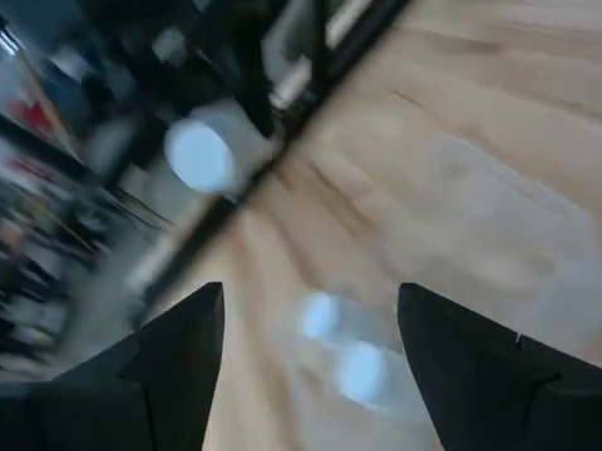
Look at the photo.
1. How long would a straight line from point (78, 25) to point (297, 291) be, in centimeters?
34.9 cm.
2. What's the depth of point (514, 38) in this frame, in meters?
0.431 m.
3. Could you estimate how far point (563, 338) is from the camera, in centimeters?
26.5 cm.
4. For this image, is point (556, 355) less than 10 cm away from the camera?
Yes.
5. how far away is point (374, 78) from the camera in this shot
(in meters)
0.591 m.
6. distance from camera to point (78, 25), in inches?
7.3 in.
